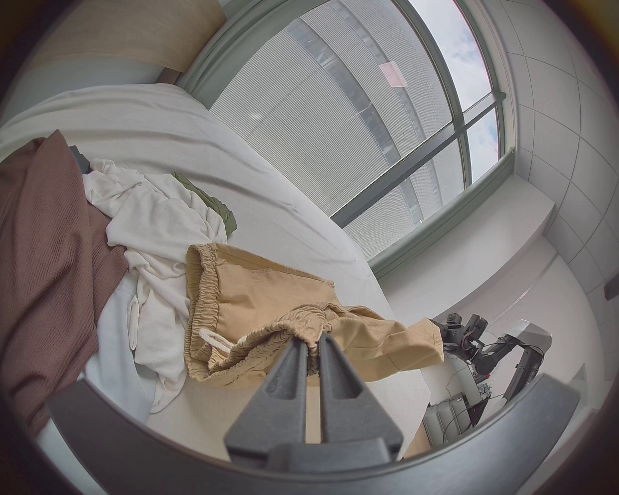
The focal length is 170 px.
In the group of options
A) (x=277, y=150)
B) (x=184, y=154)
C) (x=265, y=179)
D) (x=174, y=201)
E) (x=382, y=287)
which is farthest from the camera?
(x=382, y=287)

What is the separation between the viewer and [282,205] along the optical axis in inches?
25.57

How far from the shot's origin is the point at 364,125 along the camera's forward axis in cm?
103.9

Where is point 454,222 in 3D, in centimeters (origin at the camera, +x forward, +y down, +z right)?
(162.7, -31.4, 178.3)

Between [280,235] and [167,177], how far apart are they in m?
0.334

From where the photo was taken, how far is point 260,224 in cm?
44.5

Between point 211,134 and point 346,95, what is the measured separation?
941 millimetres

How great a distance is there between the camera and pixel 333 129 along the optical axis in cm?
103.0

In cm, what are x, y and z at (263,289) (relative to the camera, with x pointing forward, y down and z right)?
(30.8, 8.0, -8.8)

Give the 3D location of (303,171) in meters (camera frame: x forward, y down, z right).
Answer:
(1.201, -0.578, -0.043)

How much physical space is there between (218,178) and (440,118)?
6.109ft

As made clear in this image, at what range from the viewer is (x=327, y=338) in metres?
0.078

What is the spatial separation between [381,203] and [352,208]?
0.282 meters

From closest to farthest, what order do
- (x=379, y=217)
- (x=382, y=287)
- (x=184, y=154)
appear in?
1. (x=184, y=154)
2. (x=379, y=217)
3. (x=382, y=287)

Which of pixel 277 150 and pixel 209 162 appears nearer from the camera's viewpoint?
pixel 209 162

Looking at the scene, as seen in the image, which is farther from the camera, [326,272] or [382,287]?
[382,287]

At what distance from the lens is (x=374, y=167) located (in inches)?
50.86

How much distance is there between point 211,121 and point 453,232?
2.561 metres

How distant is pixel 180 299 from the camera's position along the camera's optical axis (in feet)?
0.484

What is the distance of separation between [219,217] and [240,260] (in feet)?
0.293

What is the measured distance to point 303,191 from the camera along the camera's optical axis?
1.297 metres

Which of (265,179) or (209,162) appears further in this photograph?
(265,179)

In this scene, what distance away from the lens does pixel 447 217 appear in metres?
1.557
